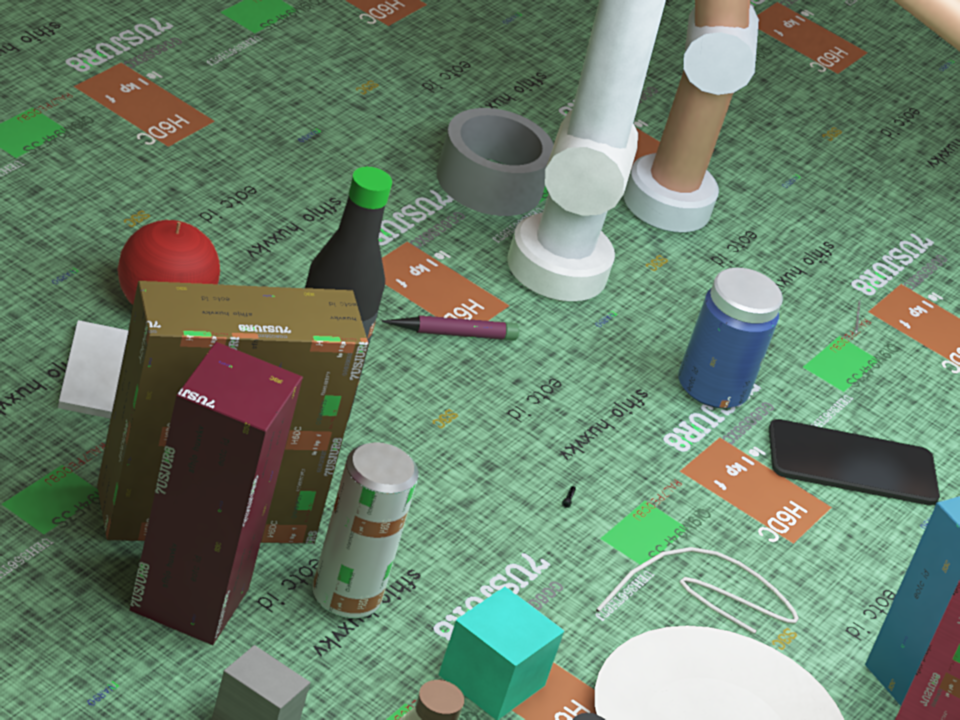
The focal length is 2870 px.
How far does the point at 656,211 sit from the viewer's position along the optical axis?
2.592 metres

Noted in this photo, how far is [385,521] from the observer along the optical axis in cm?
205.7

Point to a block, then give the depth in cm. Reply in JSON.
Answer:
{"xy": [500, 652], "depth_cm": 204.5}

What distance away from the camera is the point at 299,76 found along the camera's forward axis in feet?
8.736

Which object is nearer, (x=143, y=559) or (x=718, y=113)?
(x=143, y=559)

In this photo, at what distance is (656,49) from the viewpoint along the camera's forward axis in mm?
2849

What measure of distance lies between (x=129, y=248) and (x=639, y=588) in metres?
0.492

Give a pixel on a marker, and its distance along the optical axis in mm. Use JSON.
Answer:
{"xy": [458, 327], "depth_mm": 2403}

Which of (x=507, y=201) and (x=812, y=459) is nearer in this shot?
(x=812, y=459)

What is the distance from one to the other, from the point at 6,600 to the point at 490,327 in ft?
1.765

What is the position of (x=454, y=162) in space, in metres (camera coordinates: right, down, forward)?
(-0.023, -0.176, 2.552)

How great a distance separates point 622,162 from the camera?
2.409 meters

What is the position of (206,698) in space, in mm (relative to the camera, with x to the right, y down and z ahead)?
(-193, 239, 2023)

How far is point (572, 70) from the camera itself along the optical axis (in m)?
2.782

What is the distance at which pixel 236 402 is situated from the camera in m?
1.954

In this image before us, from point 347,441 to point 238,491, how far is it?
307 mm

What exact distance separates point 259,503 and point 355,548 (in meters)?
0.090

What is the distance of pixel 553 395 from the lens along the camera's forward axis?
2.382m

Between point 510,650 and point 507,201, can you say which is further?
point 507,201
